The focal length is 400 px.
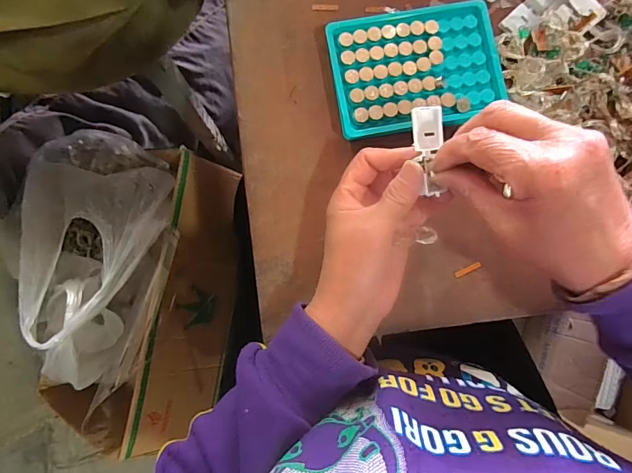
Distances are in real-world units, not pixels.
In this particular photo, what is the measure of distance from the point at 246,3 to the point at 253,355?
29.0 centimetres

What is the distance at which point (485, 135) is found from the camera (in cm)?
21.3

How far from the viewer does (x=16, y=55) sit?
43.8 cm

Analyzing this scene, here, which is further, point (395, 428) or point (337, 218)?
point (337, 218)

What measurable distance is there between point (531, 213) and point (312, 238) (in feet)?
0.53

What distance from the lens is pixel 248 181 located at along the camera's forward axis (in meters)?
0.33

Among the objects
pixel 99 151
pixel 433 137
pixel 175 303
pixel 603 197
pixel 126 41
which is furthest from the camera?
pixel 99 151

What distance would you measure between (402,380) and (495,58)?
0.26 meters

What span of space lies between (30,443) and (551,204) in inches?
45.02

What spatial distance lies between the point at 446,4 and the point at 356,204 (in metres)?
0.19

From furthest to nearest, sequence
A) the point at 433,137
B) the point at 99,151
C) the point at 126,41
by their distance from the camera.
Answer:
the point at 99,151 → the point at 126,41 → the point at 433,137

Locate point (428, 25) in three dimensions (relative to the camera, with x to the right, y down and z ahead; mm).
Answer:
(89, -168, 320)

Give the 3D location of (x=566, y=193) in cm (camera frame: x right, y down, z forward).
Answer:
(12.0, -2.1, 19.3)

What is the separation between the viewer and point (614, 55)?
30.8 cm

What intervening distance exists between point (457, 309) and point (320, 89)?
21.1 centimetres

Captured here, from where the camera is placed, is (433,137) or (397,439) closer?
(397,439)

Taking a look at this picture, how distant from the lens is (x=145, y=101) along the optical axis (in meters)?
0.74

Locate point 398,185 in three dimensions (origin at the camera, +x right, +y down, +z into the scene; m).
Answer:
(0.054, -0.033, 0.262)

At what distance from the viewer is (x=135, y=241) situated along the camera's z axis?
0.44m

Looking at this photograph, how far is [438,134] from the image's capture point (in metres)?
0.26

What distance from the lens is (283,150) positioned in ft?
1.09

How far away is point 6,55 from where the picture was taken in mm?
441

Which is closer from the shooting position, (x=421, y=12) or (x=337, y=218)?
(x=337, y=218)
